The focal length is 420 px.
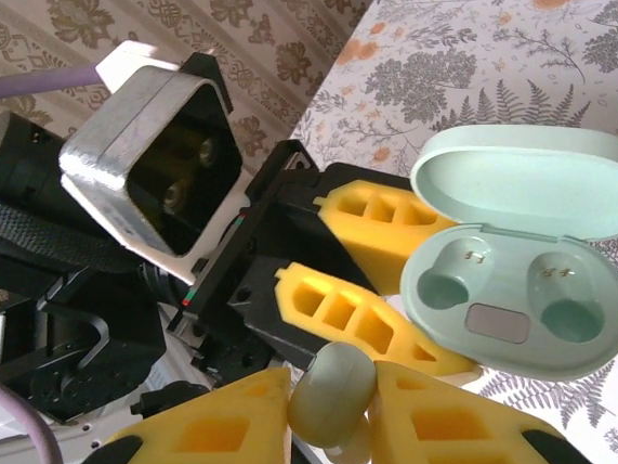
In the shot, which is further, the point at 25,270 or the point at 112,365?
the point at 112,365

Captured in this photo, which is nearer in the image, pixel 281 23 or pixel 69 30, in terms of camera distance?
pixel 69 30

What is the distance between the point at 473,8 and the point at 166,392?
0.554 meters

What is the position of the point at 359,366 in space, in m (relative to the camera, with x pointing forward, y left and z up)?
(0.082, -0.010, -0.026)

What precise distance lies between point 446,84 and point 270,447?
0.505 meters

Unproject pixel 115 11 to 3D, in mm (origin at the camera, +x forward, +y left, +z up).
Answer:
(514, 236, 269)

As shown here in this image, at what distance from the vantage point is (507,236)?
122mm

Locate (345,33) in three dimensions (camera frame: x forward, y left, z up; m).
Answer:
(0.719, -0.064, 0.343)

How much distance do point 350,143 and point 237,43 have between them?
0.234m

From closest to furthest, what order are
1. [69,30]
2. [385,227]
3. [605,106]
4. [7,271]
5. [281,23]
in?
[385,227], [7,271], [605,106], [69,30], [281,23]

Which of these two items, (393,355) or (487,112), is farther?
(487,112)

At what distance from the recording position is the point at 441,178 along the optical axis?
4.81 inches

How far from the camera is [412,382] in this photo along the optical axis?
81 millimetres

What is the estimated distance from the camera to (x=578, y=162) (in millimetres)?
97

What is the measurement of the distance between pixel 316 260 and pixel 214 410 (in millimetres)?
115

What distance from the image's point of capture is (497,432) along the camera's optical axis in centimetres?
6.2

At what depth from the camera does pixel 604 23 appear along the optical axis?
15.51 inches

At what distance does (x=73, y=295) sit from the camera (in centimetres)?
20.4

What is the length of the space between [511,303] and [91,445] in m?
0.353

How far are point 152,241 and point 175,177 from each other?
0.021 meters

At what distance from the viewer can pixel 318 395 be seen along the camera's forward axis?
8.0 cm

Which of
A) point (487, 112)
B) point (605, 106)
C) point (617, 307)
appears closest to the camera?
point (617, 307)

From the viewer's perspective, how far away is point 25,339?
231 mm
